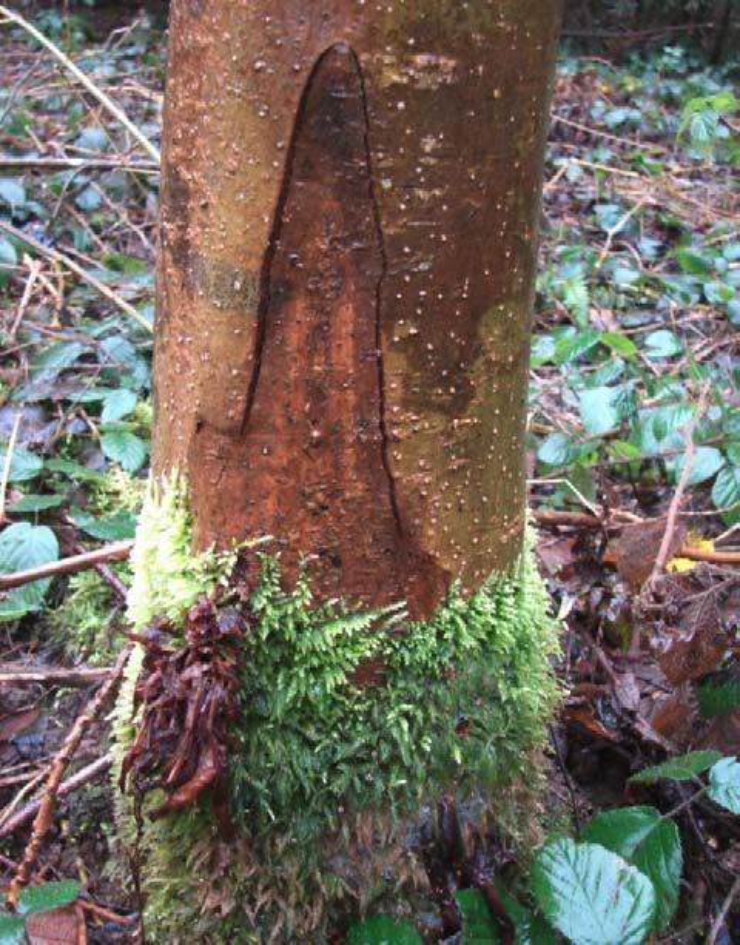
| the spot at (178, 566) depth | 68.4 cm |
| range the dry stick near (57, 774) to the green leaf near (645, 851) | 31.0 cm |
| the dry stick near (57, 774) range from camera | 74.0 cm |
